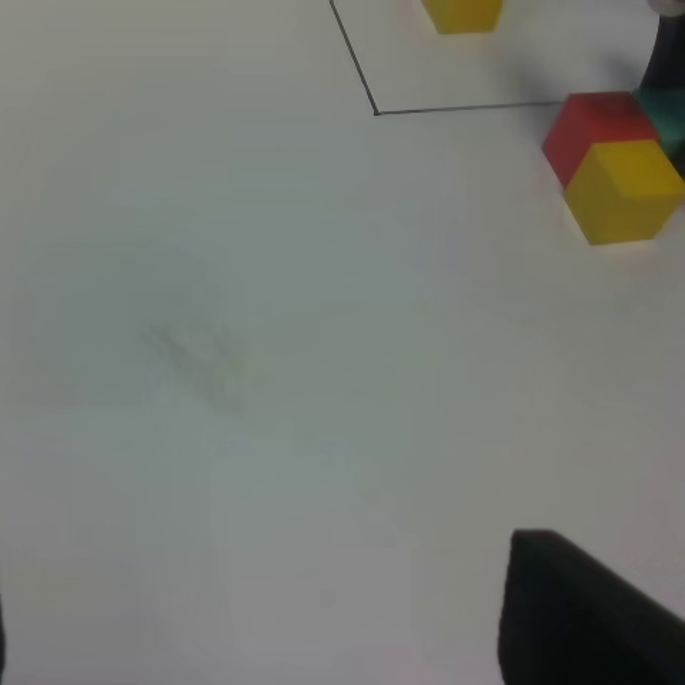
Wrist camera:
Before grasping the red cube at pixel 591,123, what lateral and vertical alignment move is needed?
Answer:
0.177 meters to the right / 0.007 meters up
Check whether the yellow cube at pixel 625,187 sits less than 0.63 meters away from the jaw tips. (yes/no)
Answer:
yes
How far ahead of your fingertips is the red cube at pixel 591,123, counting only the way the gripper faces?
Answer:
approx. 0.346 meters
